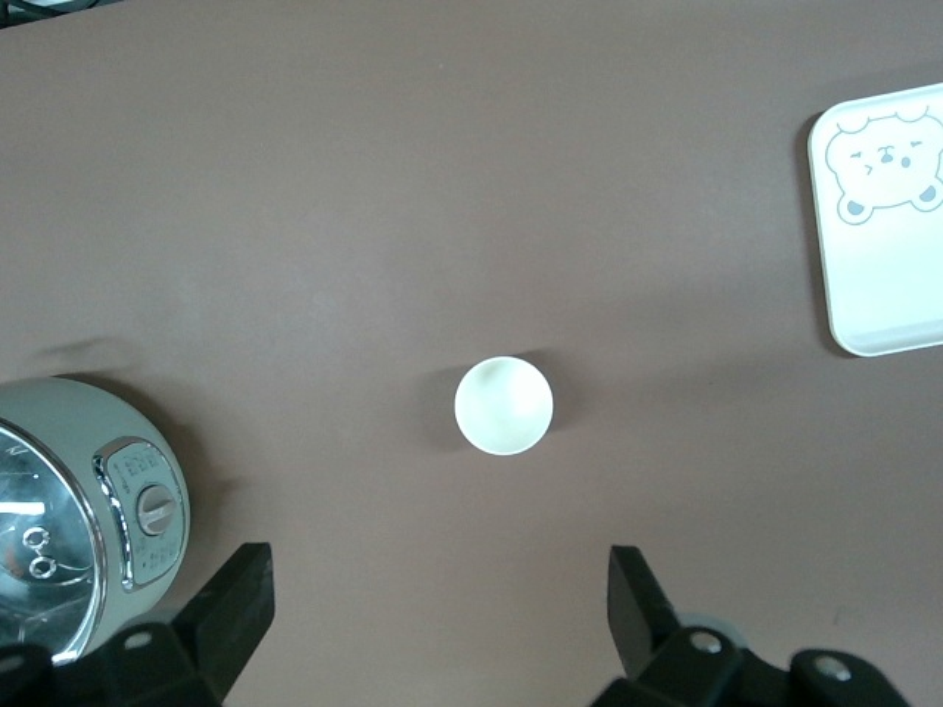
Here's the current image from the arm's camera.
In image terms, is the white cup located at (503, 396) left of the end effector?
nope
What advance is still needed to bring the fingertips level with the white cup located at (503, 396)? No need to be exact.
34 cm
